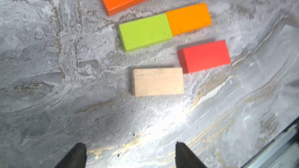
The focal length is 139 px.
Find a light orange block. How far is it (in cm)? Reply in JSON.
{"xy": [189, 18], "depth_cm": 17.3}
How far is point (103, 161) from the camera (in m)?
0.156
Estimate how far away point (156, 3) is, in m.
0.184
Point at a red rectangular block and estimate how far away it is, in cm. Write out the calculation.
Position in the image: (204, 56)
Opposite edges: (179, 62), (228, 50)
Apparent size = sqrt((228 - 179)^2 + (62 - 50)^2) = 50 px
True size: about 6.3 cm
Distance from the camera = focal length * true size / apparent size = 139 * 6.3 / 50 = 17.5 cm
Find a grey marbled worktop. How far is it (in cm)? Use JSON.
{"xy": [21, 63], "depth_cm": 15.3}
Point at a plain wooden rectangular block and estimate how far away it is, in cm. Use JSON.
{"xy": [158, 82], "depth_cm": 16.1}
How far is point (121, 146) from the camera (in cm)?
16.0
